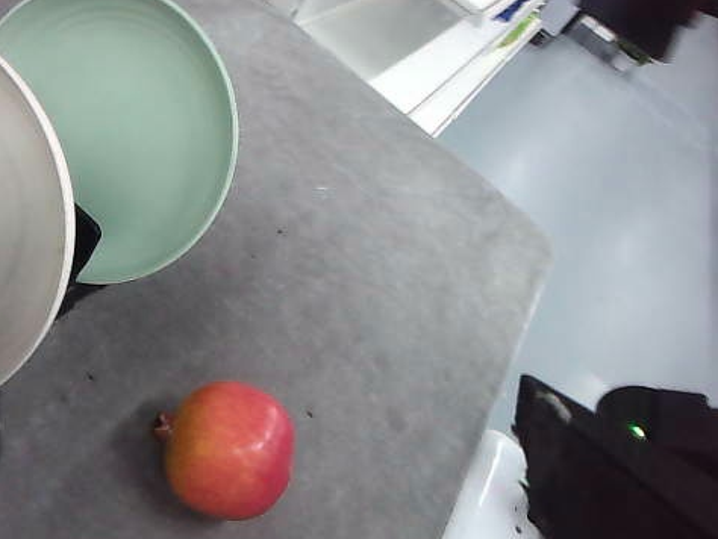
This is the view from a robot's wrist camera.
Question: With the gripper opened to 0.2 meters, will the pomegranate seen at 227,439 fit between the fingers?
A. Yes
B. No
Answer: A.

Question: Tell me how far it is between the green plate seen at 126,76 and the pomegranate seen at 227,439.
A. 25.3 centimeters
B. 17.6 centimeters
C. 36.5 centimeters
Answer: A.

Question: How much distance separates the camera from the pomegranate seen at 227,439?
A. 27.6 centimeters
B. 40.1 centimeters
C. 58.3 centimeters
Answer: B.

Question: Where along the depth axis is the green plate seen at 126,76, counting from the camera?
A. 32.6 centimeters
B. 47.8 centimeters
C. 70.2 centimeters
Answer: B.

